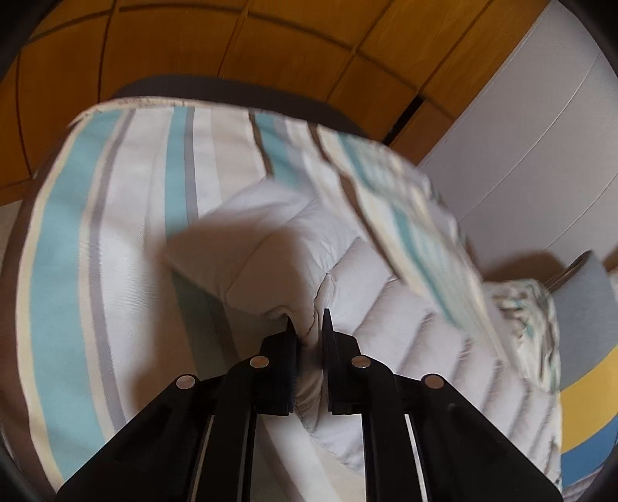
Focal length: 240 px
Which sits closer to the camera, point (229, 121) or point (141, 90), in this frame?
Point (229, 121)
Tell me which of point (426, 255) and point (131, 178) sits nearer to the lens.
Point (131, 178)
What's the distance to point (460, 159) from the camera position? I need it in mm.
Approximately 1031 mm
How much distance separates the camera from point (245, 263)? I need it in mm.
Approximately 127 mm
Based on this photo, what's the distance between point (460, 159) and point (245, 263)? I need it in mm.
Approximately 1357 mm
